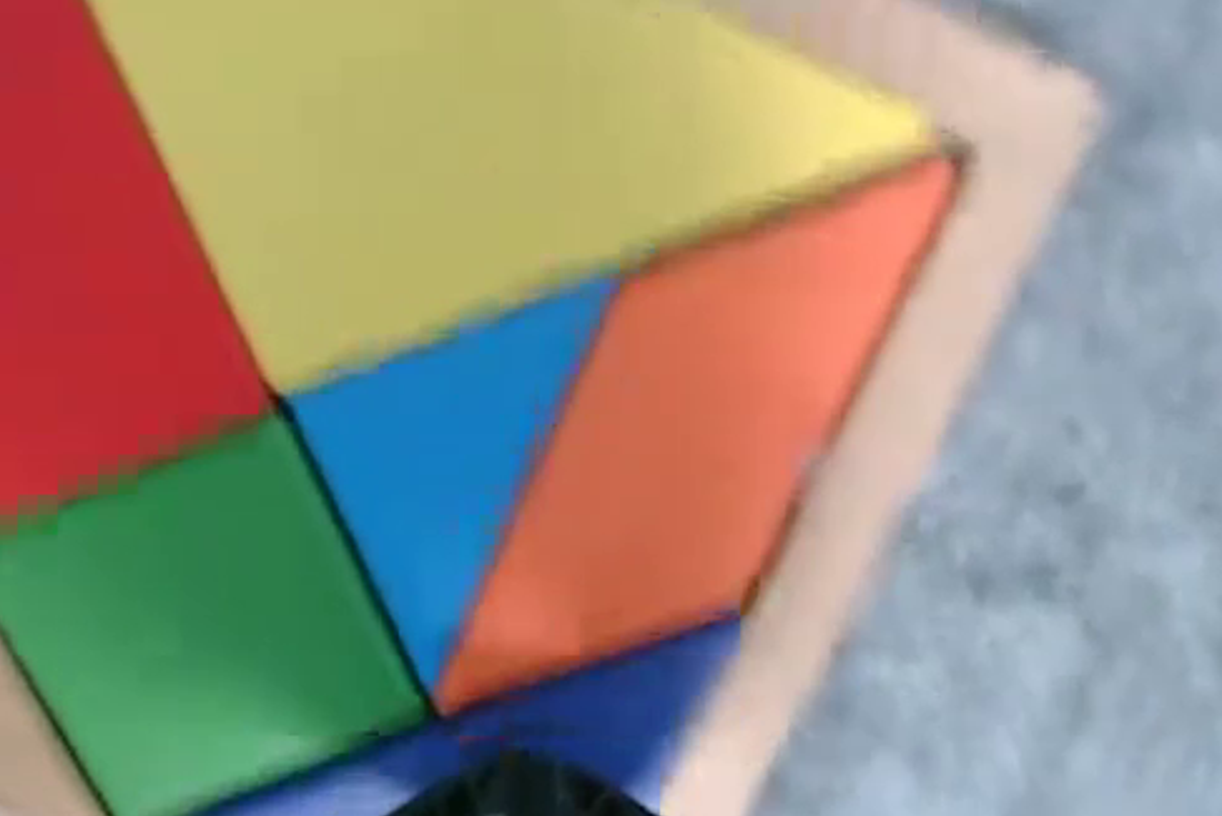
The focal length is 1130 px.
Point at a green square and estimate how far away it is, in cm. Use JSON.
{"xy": [191, 623], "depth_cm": 11.5}
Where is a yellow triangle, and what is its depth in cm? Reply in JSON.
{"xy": [405, 149], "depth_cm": 10.6}
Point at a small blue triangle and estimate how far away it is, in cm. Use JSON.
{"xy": [425, 438], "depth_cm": 11.3}
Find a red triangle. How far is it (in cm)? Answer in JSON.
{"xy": [8, 330], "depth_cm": 10.7}
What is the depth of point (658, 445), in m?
0.115
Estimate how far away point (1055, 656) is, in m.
0.132
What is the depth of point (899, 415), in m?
0.117
